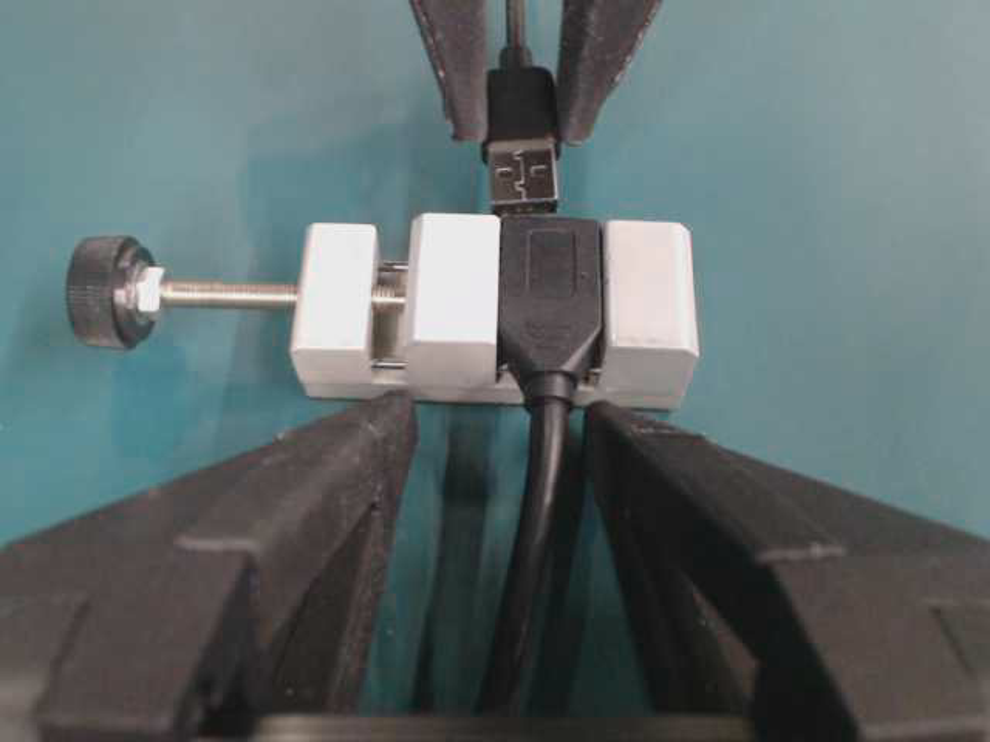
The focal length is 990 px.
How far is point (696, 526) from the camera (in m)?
0.10
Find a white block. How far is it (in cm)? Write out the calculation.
Position in the image: (642, 309)
Opposite edges: (647, 405), (653, 221)
Size in pixels = sqrt((653 - 647)^2 + (405 - 221)^2) = 184 px
Physical size: about 2.9 cm
Depth = focal length * physical size / size in pixels = 990 * 2.9 / 184 = 15.6 cm
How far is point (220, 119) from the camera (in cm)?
19.6
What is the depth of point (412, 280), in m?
0.15
